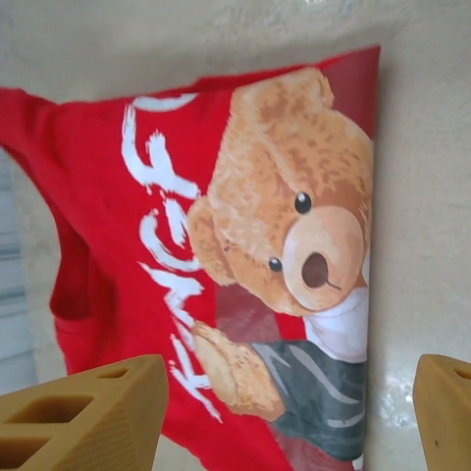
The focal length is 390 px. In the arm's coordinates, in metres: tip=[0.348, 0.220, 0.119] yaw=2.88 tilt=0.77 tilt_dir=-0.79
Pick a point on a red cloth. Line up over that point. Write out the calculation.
Red cloth: at (110, 308)
Going straight down, the gripper lands at: (443, 288)
Offset right in the picture ≈ -0.254 m
Offset up in the picture ≈ -0.052 m
Picture right, in the arm's axes = (cos(yaw), sin(yaw)) = (cos(2.88), sin(2.88)) = (-0.966, 0.259)
Picture up, in the arm's axes = (-sin(yaw), cos(yaw)) = (-0.259, -0.966)
Move = offset right × picture right + offset up × picture up = -0.254 × (-0.966, 0.259) + (-0.052) × (-0.259, -0.966) = (0.259, -0.016) m
New position = tip + move = (0.348, 0.220) + (0.259, -0.016) = (0.607, 0.204) m
Distance to move = √(0.259² + (-0.016)²) = 0.259 m
Lined up to begin with (within 0.02 m)? 0.259 ≥ 0.02, so no
